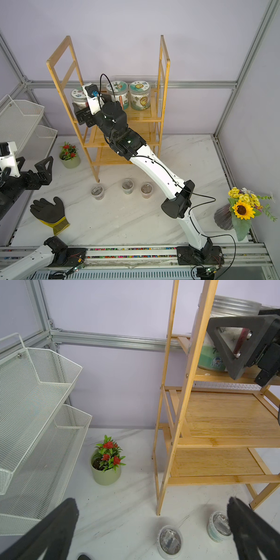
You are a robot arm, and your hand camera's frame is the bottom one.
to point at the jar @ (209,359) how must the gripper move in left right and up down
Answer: Right 3.2 inches, up 2.1 inches.
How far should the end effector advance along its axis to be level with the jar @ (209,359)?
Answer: Approx. 7.2 inches.
